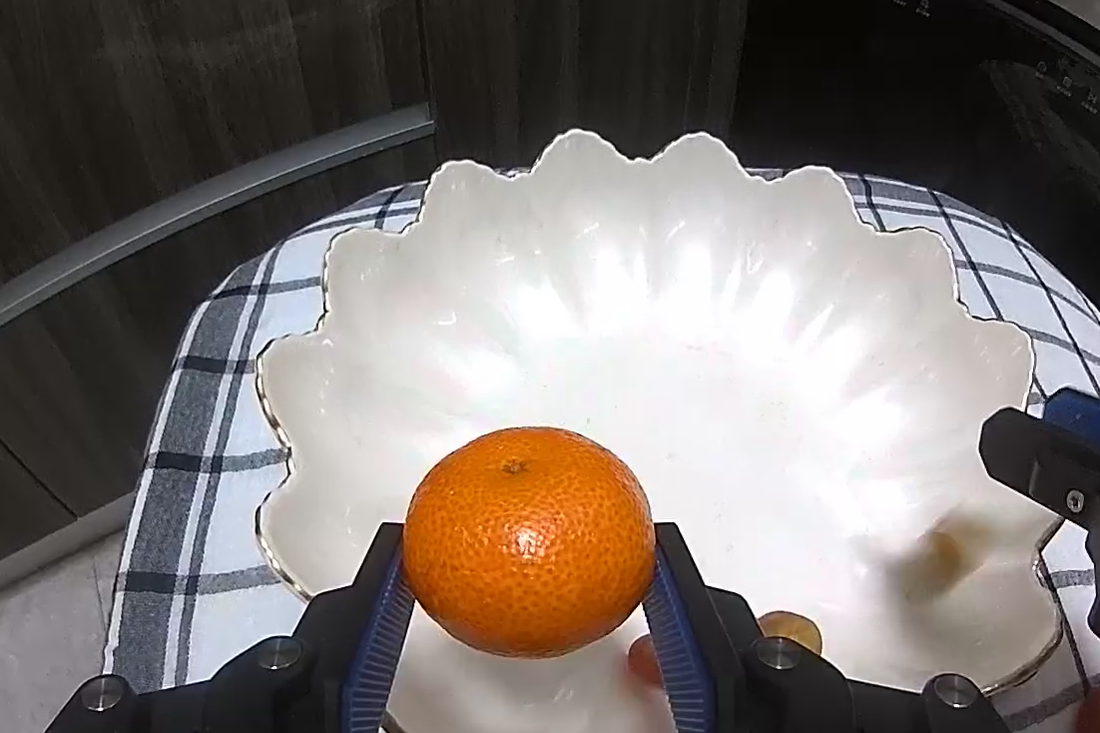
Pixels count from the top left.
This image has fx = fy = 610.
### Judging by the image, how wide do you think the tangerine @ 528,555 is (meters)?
0.044

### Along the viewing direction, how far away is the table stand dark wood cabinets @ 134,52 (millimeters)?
371

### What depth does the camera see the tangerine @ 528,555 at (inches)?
3.7

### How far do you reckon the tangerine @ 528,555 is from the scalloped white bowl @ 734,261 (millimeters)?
228

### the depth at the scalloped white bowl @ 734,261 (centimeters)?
28.0

